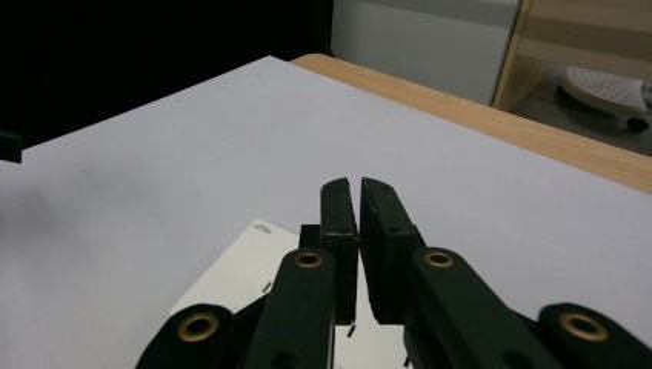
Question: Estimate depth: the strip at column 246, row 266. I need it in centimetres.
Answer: About 21.3 centimetres

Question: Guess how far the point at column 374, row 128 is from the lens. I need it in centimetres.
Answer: About 37.1 centimetres

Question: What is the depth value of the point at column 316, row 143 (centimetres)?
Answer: About 35.6 centimetres

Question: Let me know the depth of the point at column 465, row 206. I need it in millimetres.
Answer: About 273 millimetres

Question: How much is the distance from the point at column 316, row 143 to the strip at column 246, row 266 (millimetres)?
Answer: About 177 millimetres

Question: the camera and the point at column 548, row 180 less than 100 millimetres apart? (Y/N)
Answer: N

